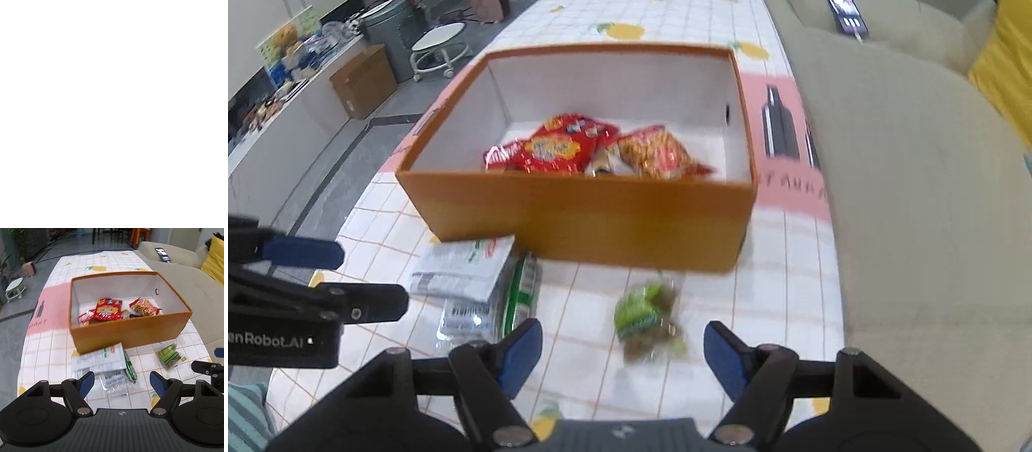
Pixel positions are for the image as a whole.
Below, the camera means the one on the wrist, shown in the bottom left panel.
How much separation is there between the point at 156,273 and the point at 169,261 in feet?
1.961

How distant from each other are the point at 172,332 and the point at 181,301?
92 millimetres

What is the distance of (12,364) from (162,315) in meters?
0.995

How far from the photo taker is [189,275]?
26.08 inches

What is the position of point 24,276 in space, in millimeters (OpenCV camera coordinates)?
(-1441, -1014, 1530)

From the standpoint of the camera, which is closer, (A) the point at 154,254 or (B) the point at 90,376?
(B) the point at 90,376

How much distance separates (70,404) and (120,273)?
0.401 meters

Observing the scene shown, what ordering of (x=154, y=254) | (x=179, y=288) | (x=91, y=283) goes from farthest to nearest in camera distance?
(x=154, y=254) > (x=179, y=288) > (x=91, y=283)

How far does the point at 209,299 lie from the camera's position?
0.509 metres

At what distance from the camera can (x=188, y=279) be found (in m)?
0.617

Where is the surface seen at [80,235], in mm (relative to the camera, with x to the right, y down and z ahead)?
(-1185, -3605, 3285)

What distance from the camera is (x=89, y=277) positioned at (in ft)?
1.193

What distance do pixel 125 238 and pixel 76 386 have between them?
380.8 centimetres

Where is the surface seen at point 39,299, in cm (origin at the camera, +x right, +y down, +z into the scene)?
(-32.1, -17.9, 48.5)

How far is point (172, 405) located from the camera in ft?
0.201

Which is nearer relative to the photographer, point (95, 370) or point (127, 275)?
point (95, 370)

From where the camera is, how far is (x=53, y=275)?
0.614 m

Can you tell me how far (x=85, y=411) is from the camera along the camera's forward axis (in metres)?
0.061

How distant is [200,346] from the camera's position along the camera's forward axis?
0.350 m

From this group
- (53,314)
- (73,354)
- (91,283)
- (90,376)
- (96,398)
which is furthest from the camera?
(53,314)

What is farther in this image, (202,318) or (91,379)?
(202,318)

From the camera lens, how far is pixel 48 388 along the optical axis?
0.080 meters

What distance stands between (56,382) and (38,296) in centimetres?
124.6
